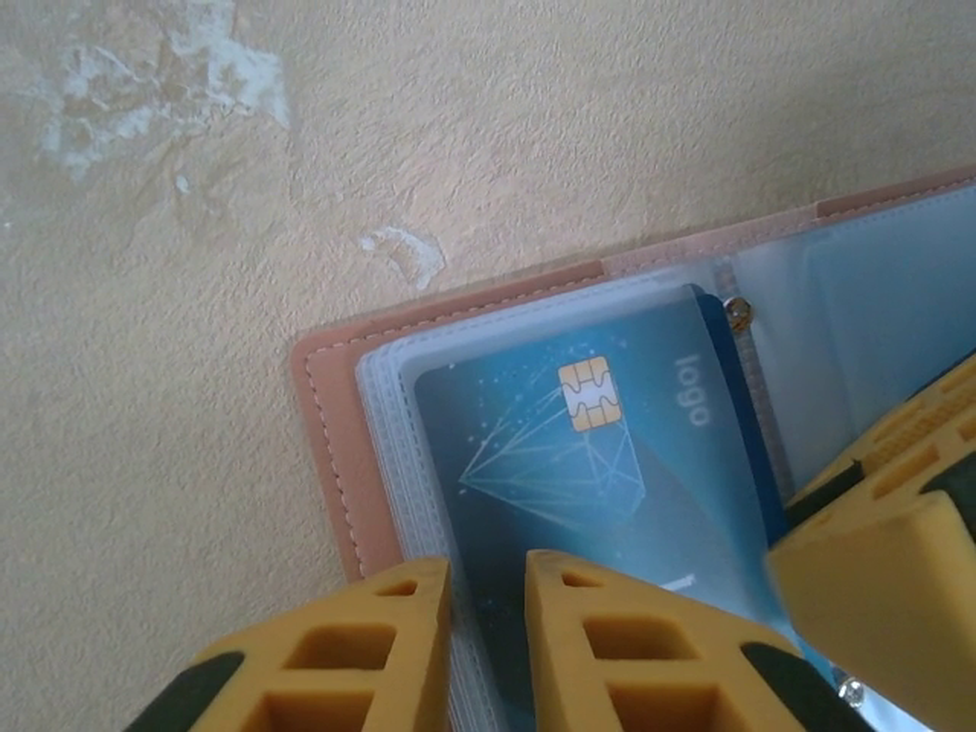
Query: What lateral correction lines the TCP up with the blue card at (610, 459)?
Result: Around 0.020m right.
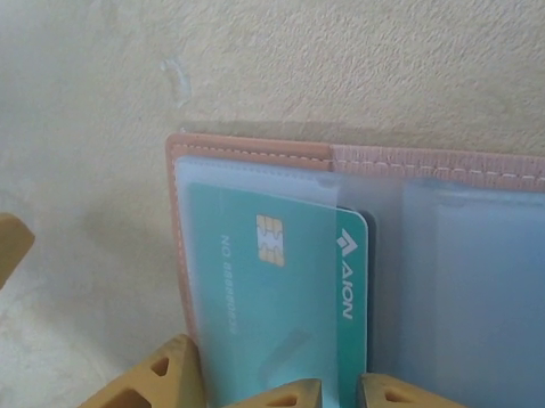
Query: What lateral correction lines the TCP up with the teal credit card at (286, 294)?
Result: Around 0.013m left.
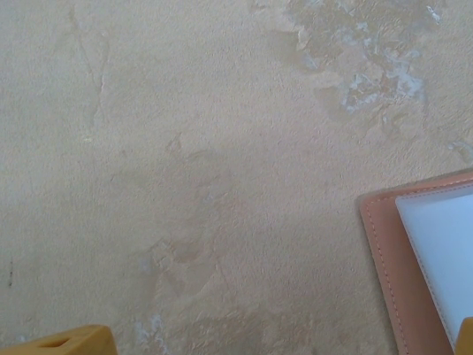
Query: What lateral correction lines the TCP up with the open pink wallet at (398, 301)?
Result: Around 0.051m right.
